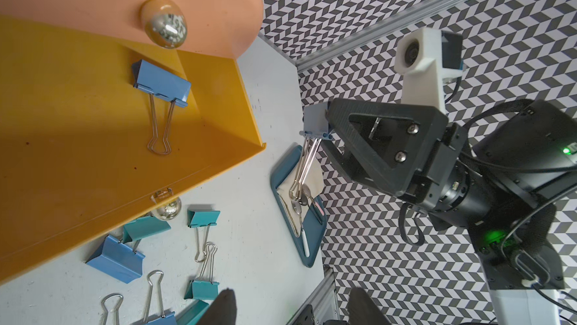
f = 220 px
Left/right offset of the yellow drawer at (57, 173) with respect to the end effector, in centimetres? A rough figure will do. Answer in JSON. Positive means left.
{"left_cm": 16}

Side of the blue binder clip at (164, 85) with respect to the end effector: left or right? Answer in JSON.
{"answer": "left"}

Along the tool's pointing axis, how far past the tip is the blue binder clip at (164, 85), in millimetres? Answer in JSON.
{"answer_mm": 176}

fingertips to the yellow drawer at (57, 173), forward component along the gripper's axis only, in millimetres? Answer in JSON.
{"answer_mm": 80}

